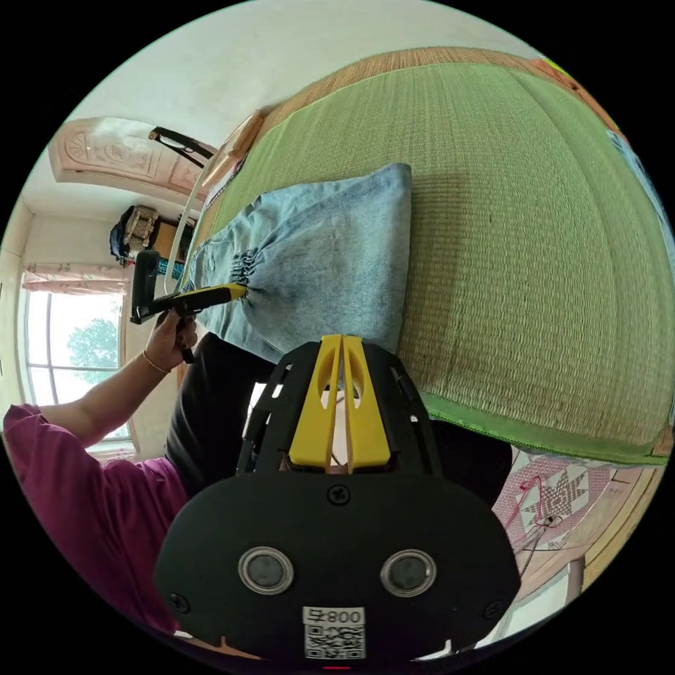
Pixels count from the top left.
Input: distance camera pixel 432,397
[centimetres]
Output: The depth of pixel 432,397 is 17.8 centimetres.
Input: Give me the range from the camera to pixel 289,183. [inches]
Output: The estimated depth of pixel 289,183 from the camera is 13.7 inches.
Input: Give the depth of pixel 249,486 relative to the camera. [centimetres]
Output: The depth of pixel 249,486 is 4.4 centimetres.
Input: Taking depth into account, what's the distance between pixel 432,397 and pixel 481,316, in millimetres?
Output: The Euclidean distance from pixel 432,397 to pixel 481,316 measures 91 millimetres.
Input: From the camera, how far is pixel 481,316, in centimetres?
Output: The distance between the lens and pixel 481,316 is 15.7 centimetres.
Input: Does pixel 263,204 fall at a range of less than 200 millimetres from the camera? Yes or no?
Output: No.
